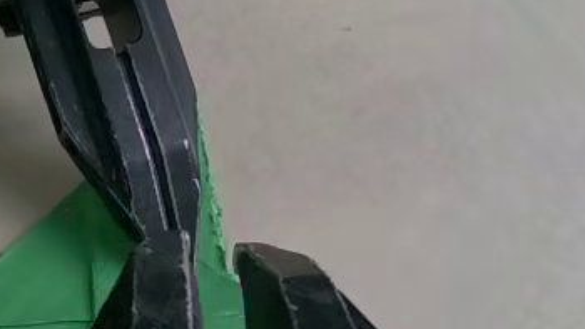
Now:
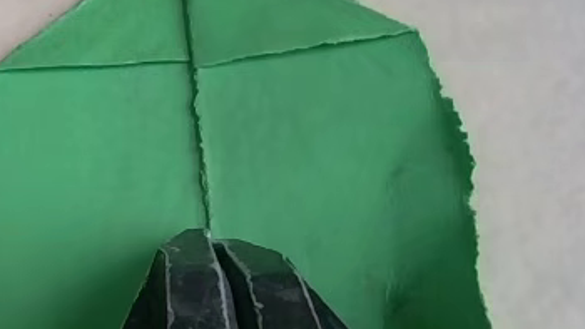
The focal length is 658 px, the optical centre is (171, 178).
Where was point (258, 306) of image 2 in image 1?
on the gripper
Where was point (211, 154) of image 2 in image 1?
out of view
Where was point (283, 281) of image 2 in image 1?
on the gripper
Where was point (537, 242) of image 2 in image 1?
out of view
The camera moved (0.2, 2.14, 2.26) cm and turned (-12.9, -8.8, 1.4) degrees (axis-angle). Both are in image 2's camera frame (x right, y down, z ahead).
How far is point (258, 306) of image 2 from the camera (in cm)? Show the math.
Match in image 1: it moves with the camera, so can't triangulate
Estimated depth ≈ 7.4 cm
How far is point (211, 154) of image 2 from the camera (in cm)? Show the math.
Match in image 1: out of view, so can't triangulate
Estimated depth ≈ 11.6 cm
